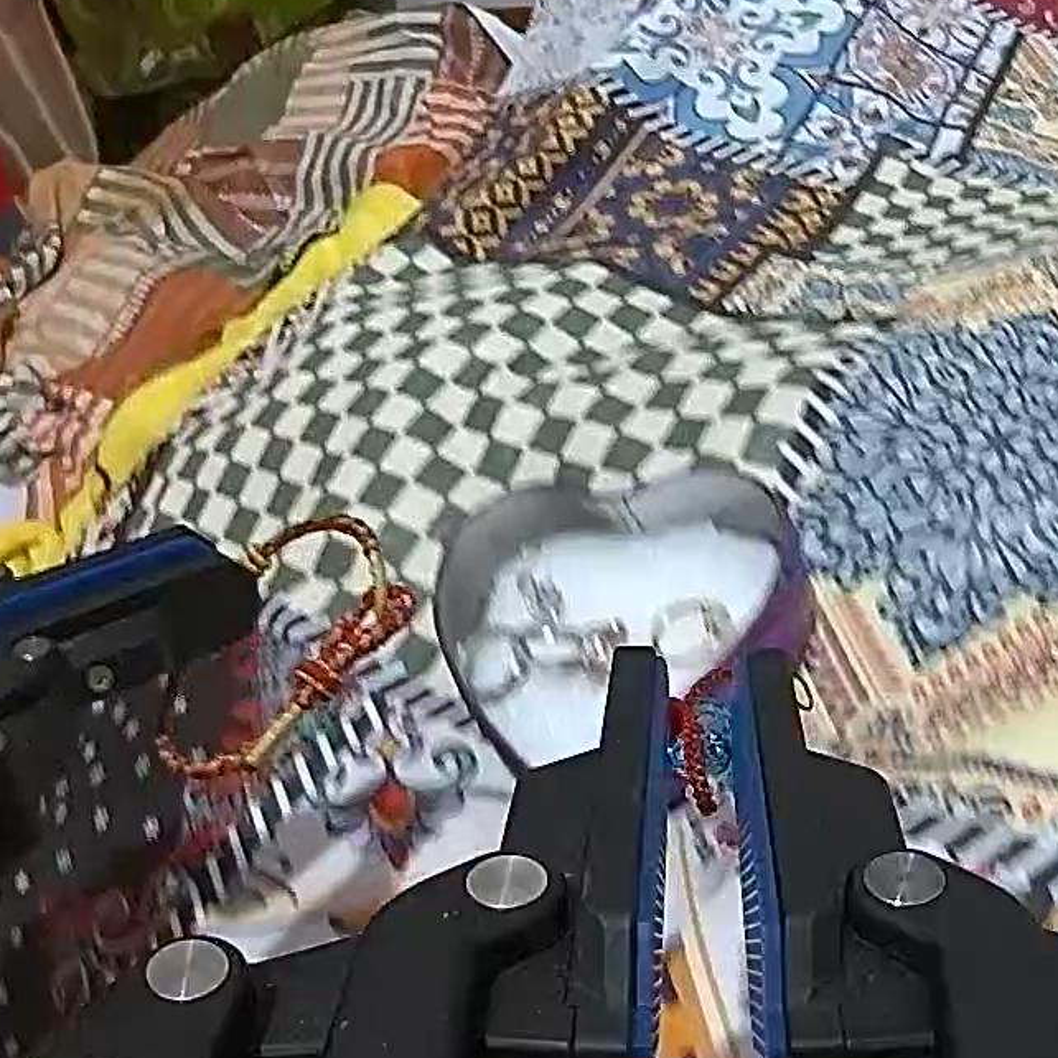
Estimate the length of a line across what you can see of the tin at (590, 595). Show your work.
Actual size ≈ 9.8 cm
Opposite edges: (453, 675), (767, 494)
Size in pixels = sqrt((767 - 453)^2 + (675 - 494)^2) = 362 px
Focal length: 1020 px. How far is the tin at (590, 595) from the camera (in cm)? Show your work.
Depth = focal length * actual size / size in pixels = 1020 * 9.8 / 362 = 27.6 cm
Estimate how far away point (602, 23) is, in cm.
57.7
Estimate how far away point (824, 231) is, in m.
0.46
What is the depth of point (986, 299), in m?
0.35
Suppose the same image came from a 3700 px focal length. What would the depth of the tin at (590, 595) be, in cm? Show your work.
Depth = focal length * actual size / size in pixels = 3700 * 9.8 / 362 = 100.2 cm
